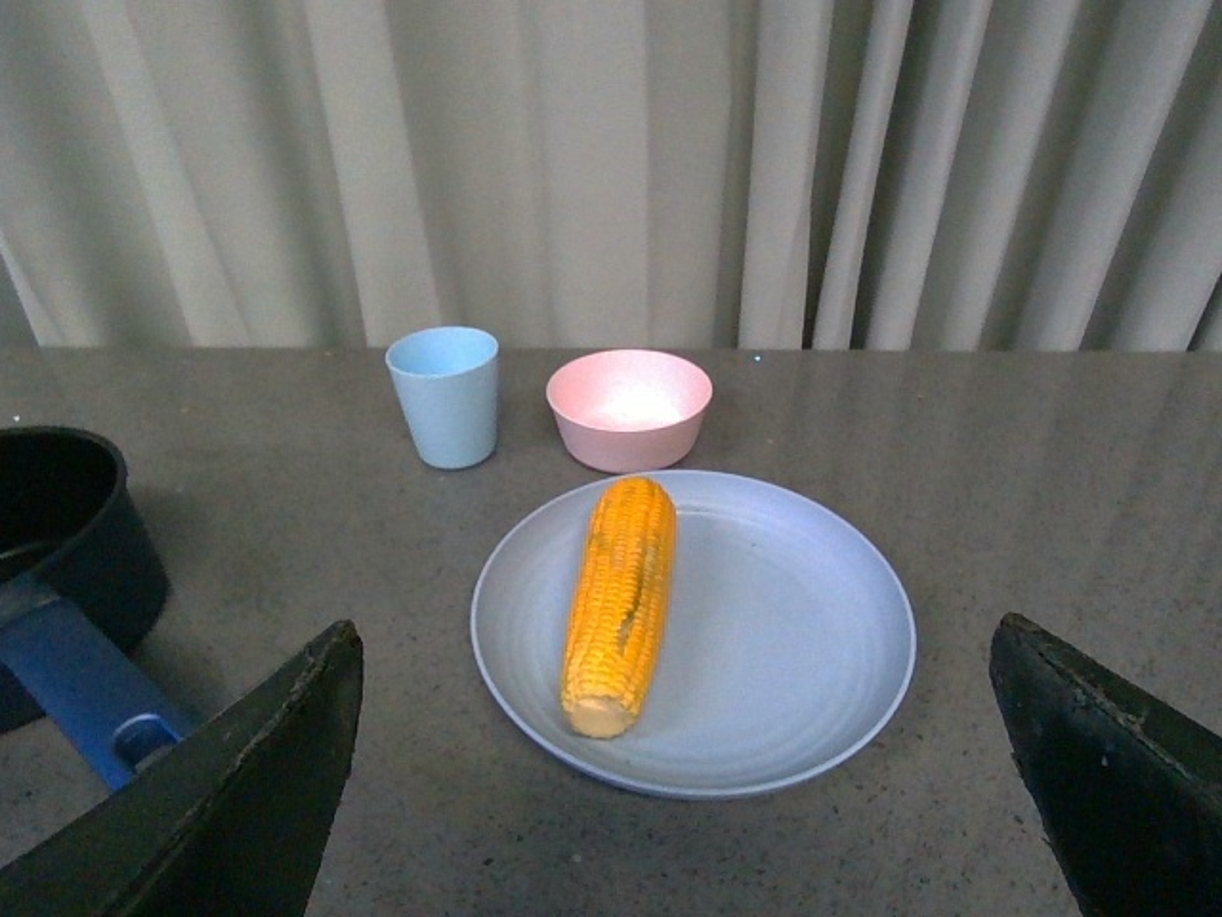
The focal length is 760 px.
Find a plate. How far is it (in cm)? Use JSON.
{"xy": [787, 660], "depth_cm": 39.3}
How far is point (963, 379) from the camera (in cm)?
67.0
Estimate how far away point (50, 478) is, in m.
0.46
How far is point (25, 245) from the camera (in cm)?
68.8
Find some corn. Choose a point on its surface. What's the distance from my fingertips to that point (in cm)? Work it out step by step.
Where the fingertips would meet: at (671, 638), depth: about 10.0 cm
Corn: at (621, 597), depth: about 37.0 cm
Ahead = object depth - fingertip depth = 37.0 - 10.0 = 27.0 cm
Right of the fingertips: about -0.3 cm
Down from the fingertips: about 4.0 cm
Total distance = sqrt(ahead^2 + right^2 + down^2) = sqrt(27.0^2 + (-0.3)^2 + 4.0^2) = 27.3 cm
